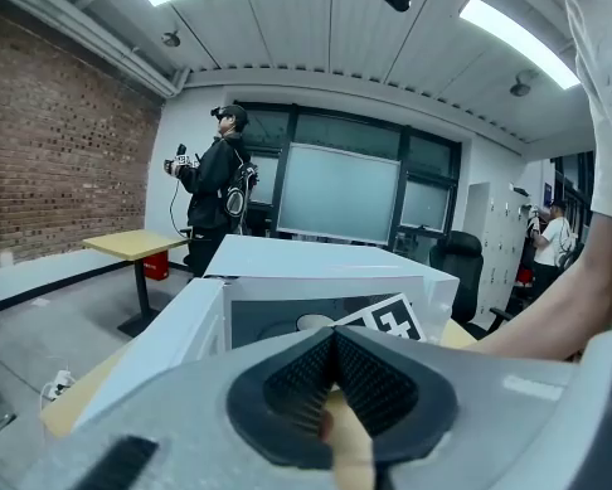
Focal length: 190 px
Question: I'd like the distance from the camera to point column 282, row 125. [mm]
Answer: 2523 mm

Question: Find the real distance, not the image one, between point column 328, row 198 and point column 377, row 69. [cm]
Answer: 168.2 cm

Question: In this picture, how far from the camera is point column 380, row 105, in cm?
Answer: 195.1 cm

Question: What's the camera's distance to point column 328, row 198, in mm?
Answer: 2518 mm

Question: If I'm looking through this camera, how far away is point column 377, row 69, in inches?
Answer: 59.7 in

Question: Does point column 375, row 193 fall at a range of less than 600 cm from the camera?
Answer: yes

